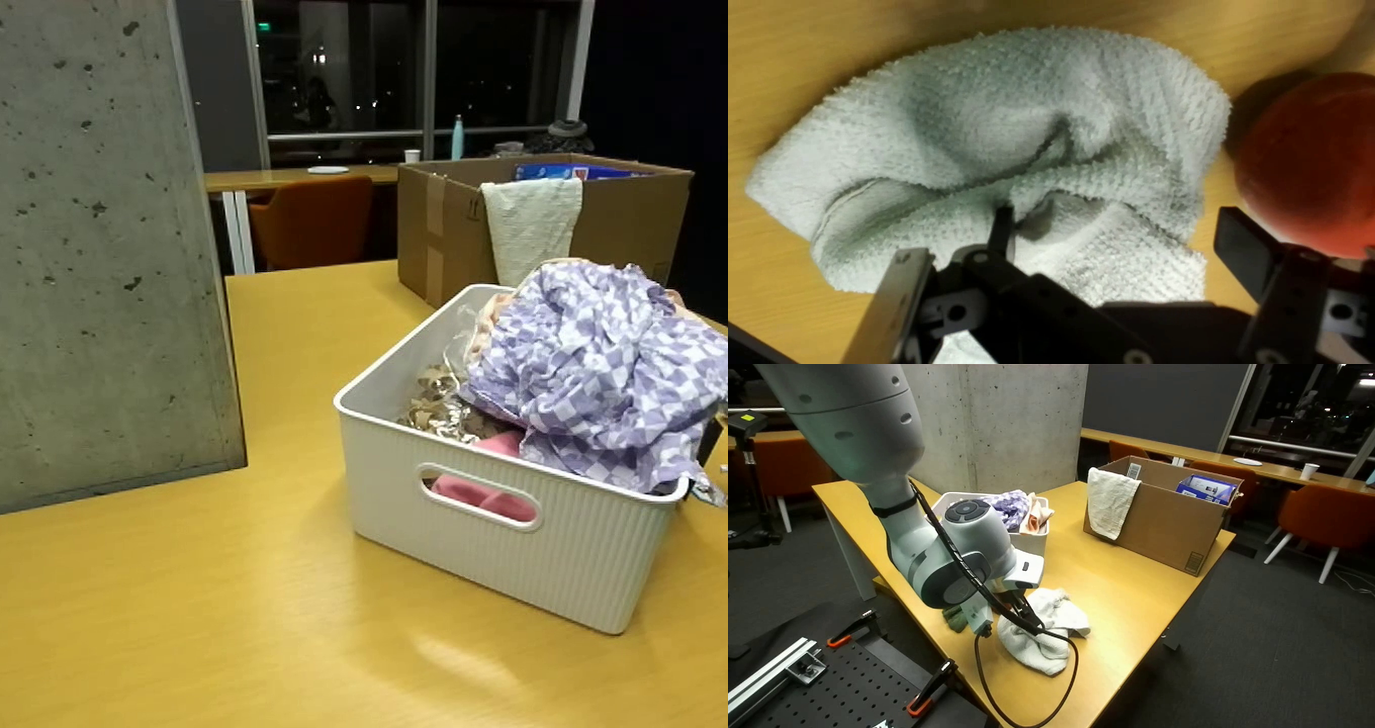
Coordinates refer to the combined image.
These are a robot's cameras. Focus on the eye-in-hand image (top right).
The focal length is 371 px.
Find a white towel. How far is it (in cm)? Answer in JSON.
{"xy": [1030, 87], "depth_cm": 13.6}
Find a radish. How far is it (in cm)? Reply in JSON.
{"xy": [1308, 164], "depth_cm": 12.9}
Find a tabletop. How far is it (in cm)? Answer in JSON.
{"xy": [779, 87], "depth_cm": 14.6}
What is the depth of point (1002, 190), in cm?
15.3
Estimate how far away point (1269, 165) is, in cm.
14.2
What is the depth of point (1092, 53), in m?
0.135
